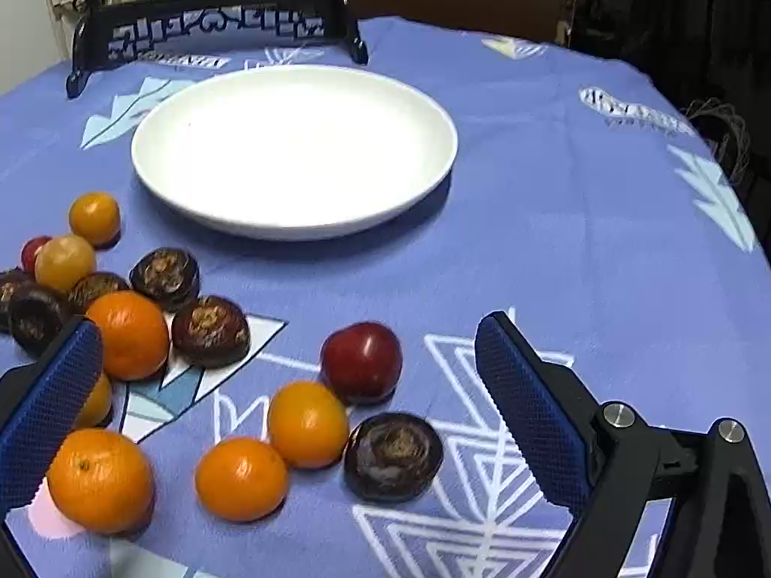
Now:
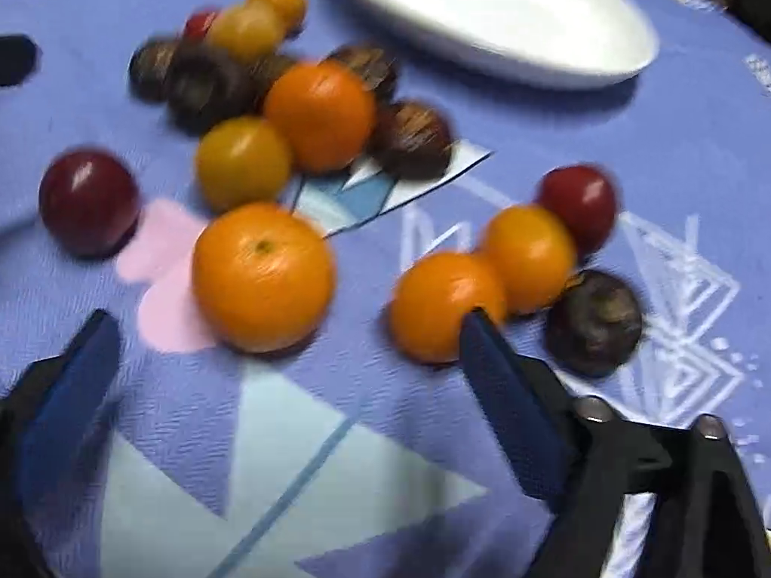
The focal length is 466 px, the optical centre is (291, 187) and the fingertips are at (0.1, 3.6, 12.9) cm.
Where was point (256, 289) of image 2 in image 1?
[86, 497]
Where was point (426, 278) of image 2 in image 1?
[216, 465]
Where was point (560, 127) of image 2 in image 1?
[366, 265]
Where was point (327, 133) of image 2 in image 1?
[130, 356]
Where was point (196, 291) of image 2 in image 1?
[54, 498]
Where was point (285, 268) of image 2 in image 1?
[103, 477]
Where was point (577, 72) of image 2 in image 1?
[371, 213]
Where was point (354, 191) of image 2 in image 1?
[171, 387]
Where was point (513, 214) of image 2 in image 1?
[285, 394]
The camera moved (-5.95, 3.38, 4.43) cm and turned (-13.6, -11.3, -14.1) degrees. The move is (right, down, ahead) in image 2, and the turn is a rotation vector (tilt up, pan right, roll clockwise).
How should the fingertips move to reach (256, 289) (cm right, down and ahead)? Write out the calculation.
Match in image 1: (86, 497)
Lens distortion: too large to triangulate
Depth ≈ 12.7 cm
Right of the camera = (x - centre x) * depth / focal length = (256 - 291) * 12.7 / 466 = -1.0 cm
Down from the camera = (y - centre y) * depth / focal length = (289 - 187) * 12.7 / 466 = 2.8 cm
Offset = (right, down, depth) - fingertips = (-1.0, 2.8, 12.7) - (0.1, 3.6, 12.9) = (-1.1, -0.8, -0.2) cm
Would closing now pinch that exact spot? yes
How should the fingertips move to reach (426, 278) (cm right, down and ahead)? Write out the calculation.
Match in image 1: (216, 465)
Lens distortion: too large to triangulate
Depth ≈ 13.7 cm
Right of the camera ≈ 4.2 cm
Down from the camera ≈ 2.8 cm
Offset = (right, down, depth) - fingertips = (4.2, 2.8, 13.7) - (0.1, 3.6, 12.9) = (4.1, -0.8, 0.8) cm
Would closing now pinch that exact spot? maybe
